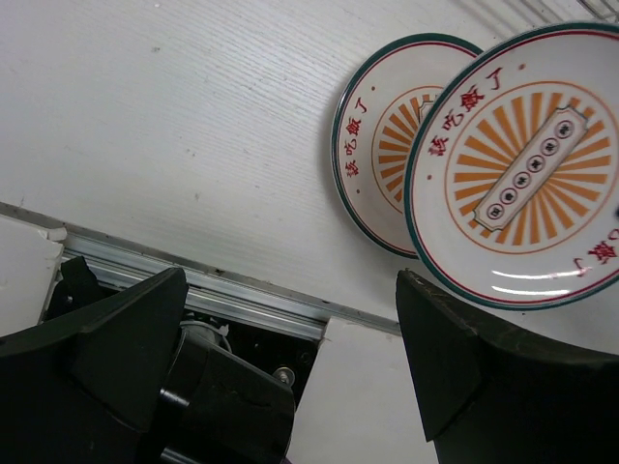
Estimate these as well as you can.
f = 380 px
Input: Right or left: which way to slide the gripper toward the rimmed plate at x=388, y=97?
a: right
b: left
Output: a
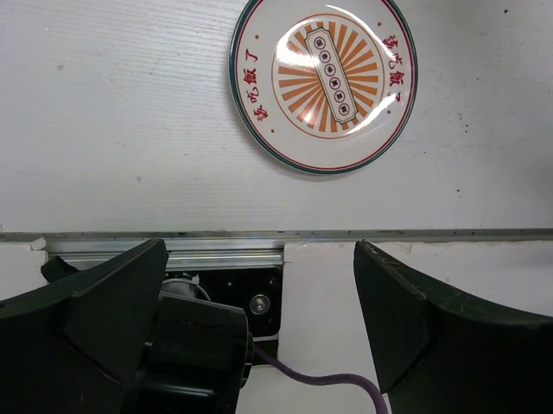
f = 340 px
Input: Right or left: which way to slide the gripper toward the top plate at x=323, y=73?
a: left
b: right
Output: b
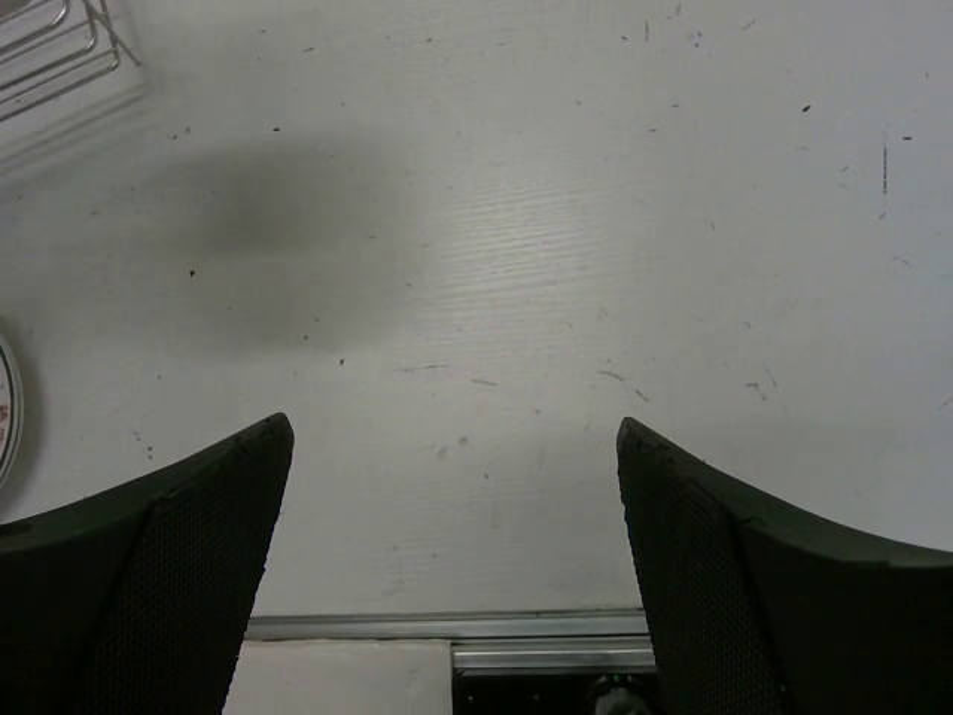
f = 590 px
Input: Right or left: which way to slide the gripper toward the rimmed plate at x=11, y=388?
a: right
b: left
Output: b
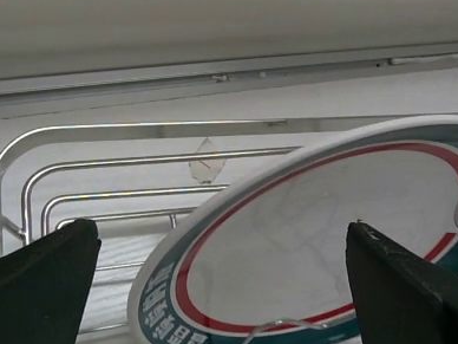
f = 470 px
Input: Right or left: which way to slide the gripper toward the top plate at x=253, y=259?
a: left
b: right
Output: b
